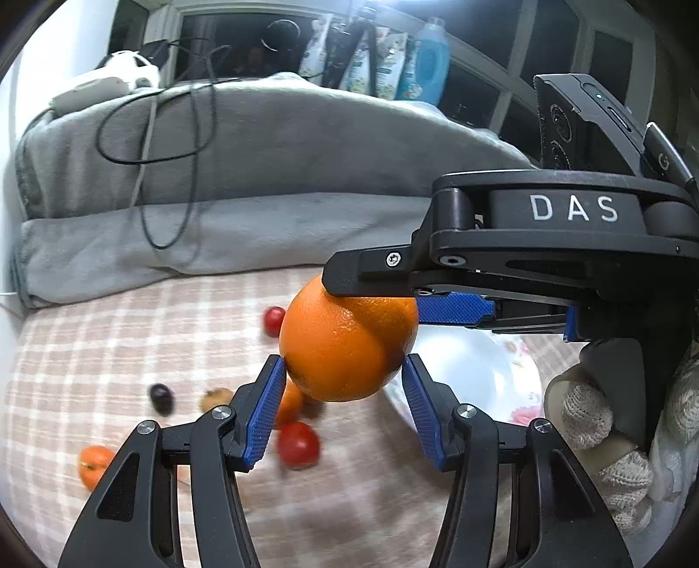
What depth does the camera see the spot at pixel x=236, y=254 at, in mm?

270 mm.

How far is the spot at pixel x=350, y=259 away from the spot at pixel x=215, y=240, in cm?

21.0 cm.

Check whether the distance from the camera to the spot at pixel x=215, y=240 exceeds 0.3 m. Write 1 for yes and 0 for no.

0

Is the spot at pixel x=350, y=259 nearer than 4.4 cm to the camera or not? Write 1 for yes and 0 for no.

0

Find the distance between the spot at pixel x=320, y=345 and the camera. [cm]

10.6 cm.

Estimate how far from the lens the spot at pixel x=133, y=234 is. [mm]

220 mm.

